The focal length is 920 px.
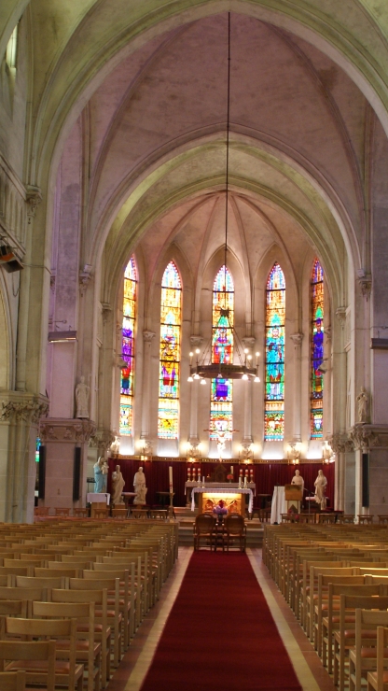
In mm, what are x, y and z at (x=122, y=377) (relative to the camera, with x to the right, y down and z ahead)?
(-3738, 1686, 48199)

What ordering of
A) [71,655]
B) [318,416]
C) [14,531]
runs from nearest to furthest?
[71,655], [14,531], [318,416]

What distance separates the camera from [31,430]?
82.2ft

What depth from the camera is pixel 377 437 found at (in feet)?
109

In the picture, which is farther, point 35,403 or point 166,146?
point 166,146

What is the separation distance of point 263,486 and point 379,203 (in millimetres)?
18843

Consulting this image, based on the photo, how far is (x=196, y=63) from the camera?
114ft

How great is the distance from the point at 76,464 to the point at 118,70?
571 inches

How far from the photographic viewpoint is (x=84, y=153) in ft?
113

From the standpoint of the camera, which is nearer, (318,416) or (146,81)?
(146,81)

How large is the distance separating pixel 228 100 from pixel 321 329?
60.0 feet

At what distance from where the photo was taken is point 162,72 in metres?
34.9

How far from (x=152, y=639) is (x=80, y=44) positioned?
20.2 m

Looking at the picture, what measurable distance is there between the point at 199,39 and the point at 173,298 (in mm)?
19079

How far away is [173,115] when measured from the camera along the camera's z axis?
119 ft

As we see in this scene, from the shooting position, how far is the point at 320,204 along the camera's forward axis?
40.2 meters

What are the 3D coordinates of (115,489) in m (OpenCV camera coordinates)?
(-3.66, 6.69, 42.68)

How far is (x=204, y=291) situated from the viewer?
51.0 m

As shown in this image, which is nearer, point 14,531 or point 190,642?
point 190,642

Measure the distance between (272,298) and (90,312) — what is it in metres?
17.0

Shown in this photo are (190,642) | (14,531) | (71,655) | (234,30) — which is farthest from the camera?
(234,30)

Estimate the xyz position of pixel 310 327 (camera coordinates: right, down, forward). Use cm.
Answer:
(615, -96, 4909)

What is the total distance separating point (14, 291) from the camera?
984 inches
